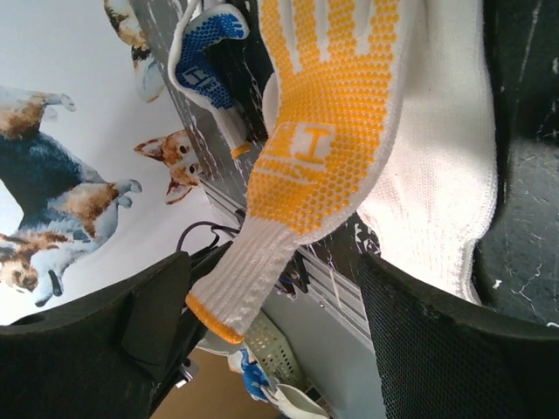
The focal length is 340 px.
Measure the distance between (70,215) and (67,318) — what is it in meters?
0.691

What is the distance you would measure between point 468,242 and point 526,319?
2.04 inches

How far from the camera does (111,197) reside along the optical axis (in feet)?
2.270

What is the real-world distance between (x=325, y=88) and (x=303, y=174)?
0.046 m

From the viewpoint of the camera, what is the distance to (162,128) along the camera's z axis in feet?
2.307

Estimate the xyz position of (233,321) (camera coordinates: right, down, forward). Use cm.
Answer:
(-2.2, 5.1, 16.2)

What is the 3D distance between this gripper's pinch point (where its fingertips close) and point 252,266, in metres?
0.021

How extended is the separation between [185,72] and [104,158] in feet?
1.370

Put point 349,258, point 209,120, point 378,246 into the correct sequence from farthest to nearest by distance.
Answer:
1. point 209,120
2. point 349,258
3. point 378,246

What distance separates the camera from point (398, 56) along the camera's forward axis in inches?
5.67

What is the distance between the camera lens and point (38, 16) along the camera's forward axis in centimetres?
55.4

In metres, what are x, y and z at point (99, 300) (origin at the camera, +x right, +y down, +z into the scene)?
(-0.046, 0.022, 0.087)

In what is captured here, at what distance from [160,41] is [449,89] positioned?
1.615 feet

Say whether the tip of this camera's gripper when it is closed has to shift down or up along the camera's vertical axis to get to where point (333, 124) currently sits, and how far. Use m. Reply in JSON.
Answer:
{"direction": "up", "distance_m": 0.063}

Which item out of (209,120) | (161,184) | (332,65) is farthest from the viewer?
(161,184)

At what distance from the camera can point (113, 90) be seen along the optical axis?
0.638 m

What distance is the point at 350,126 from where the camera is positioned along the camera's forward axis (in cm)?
16.2

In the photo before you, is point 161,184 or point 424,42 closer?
point 424,42

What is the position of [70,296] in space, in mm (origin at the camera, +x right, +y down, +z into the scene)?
(-437, 173, 706)

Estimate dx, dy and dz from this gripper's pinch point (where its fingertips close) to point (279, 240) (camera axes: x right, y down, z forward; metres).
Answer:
(0.002, -0.007, 0.013)

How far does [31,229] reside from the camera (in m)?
0.635

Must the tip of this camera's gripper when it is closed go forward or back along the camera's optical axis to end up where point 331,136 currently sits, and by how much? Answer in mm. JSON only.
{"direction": "forward", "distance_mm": 19}

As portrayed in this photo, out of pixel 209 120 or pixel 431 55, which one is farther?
pixel 209 120

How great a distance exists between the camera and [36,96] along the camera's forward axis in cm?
58.2

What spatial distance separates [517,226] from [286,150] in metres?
0.117

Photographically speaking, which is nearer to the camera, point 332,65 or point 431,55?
point 431,55

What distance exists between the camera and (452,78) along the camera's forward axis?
0.141 meters
